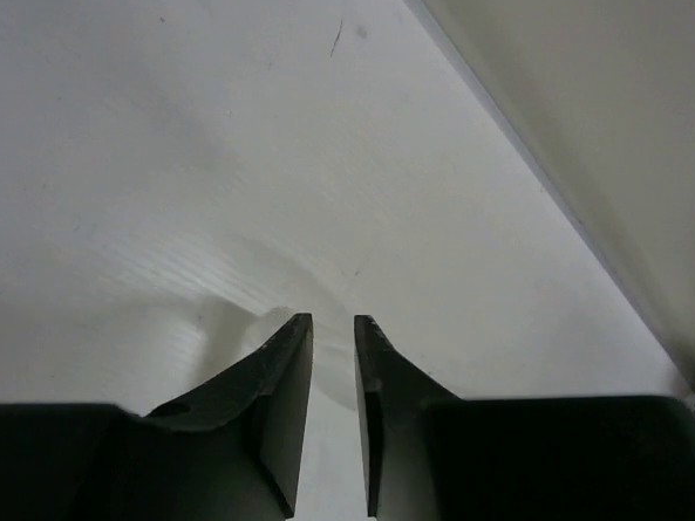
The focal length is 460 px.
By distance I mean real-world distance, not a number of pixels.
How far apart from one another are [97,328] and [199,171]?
0.083 m

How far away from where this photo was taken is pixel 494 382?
0.350 meters

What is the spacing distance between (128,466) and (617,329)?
21.74 inches

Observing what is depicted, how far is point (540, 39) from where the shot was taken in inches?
12.31

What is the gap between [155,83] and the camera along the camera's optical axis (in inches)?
8.06

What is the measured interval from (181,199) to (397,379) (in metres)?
0.158

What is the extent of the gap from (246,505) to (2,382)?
0.512 ft

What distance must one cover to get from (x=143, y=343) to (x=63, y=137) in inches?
3.56

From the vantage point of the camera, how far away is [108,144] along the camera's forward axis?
19.2 centimetres

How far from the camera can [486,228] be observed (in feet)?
1.147

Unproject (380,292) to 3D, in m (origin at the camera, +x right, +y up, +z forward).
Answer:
(0.020, -0.020, 0.282)

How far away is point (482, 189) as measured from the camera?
1.141 feet

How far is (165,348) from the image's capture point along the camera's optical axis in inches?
8.01

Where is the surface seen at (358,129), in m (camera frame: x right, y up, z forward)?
(0.006, 0.078, 0.275)

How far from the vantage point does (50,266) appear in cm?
17.8

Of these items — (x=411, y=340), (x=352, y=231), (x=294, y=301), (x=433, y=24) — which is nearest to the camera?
(x=294, y=301)

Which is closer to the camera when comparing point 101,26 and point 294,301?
point 101,26

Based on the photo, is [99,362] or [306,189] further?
[306,189]

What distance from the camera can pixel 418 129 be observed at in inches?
12.10

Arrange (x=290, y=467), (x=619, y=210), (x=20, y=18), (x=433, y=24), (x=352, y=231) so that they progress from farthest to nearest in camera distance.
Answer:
1. (x=619, y=210)
2. (x=433, y=24)
3. (x=352, y=231)
4. (x=20, y=18)
5. (x=290, y=467)

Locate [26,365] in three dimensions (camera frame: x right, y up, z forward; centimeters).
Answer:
(-12.3, -4.0, 17.2)

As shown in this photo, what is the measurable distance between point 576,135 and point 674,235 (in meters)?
0.149

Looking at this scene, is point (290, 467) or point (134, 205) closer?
point (290, 467)
